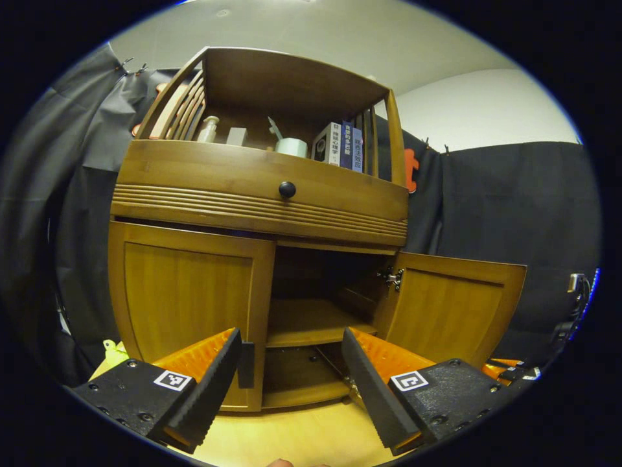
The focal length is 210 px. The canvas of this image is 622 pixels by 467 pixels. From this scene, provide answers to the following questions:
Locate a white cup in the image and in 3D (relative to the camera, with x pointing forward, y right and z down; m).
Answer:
[292,146], at (0.456, -0.040, -0.235)

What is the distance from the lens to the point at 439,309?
27.6 cm

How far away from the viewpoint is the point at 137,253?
23.2 cm

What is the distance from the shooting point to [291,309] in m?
0.533

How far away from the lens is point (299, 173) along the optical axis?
0.319 metres

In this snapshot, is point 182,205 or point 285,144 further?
point 285,144

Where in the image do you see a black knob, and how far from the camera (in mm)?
[287, 189], 301 mm

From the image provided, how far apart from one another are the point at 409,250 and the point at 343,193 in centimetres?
71.4

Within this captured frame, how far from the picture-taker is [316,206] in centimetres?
33.6

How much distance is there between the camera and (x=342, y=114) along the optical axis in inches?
25.29

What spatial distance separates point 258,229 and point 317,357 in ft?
2.188

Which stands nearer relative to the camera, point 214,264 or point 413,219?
point 214,264

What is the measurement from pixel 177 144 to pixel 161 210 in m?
0.119

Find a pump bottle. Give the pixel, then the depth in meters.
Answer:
(208, 129), 0.462 meters

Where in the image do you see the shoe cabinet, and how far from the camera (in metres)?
(262, 194), 0.300 metres

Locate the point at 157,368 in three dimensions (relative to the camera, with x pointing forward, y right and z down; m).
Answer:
(0.057, -0.072, 0.075)

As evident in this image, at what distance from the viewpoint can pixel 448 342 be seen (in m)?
0.236

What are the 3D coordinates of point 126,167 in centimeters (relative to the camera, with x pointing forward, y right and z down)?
(21.1, -28.3, -12.0)

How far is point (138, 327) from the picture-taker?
23.6cm

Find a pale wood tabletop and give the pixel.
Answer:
[281, 434]

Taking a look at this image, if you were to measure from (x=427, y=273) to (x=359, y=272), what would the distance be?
0.773ft

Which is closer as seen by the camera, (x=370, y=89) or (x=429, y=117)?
(x=370, y=89)
